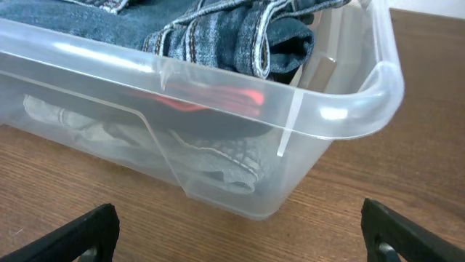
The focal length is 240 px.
| fingers-to-grey-blue cloth located at 245,36 vertical offset, tool frame | Up by 7 cm |
